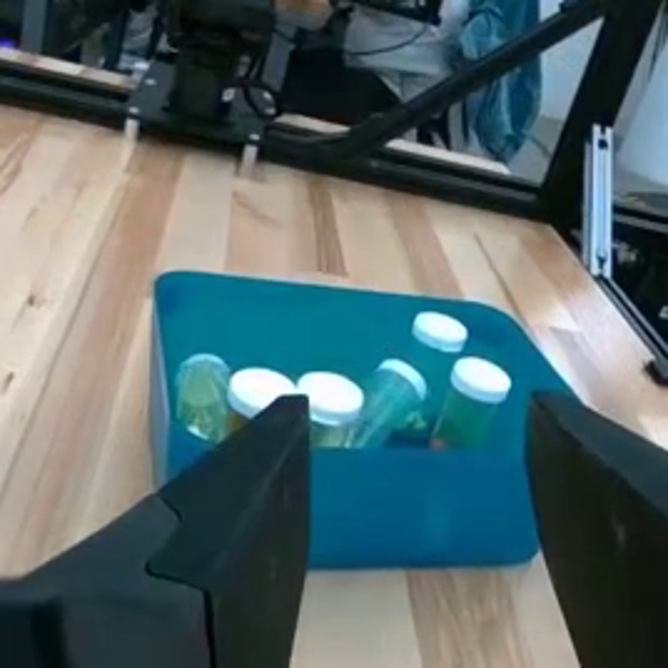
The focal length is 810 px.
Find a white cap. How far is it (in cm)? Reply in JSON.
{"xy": [479, 380], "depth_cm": 37.6}
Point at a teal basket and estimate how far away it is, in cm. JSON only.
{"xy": [412, 507], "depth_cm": 32.7}
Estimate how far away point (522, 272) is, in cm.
69.5
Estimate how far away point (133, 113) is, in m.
0.729
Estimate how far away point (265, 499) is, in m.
0.076
